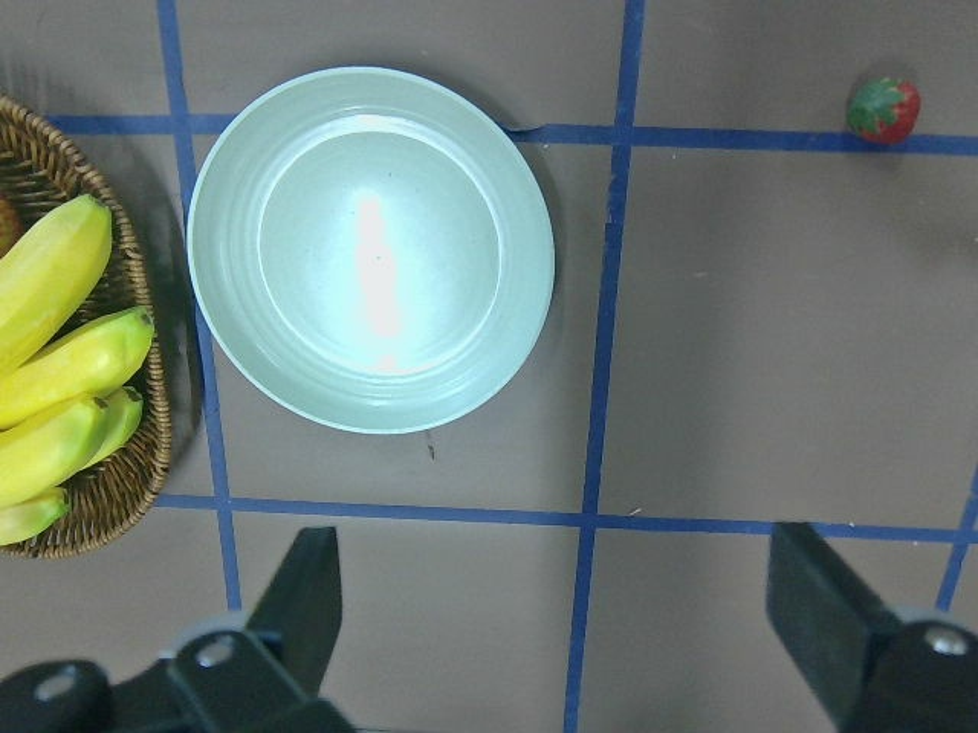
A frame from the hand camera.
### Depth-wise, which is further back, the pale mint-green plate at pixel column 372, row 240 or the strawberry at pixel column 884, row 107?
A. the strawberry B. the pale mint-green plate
B.

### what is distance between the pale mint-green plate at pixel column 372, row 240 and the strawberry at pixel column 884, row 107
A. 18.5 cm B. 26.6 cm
B.

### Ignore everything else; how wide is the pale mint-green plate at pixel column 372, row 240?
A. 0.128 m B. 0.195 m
B.

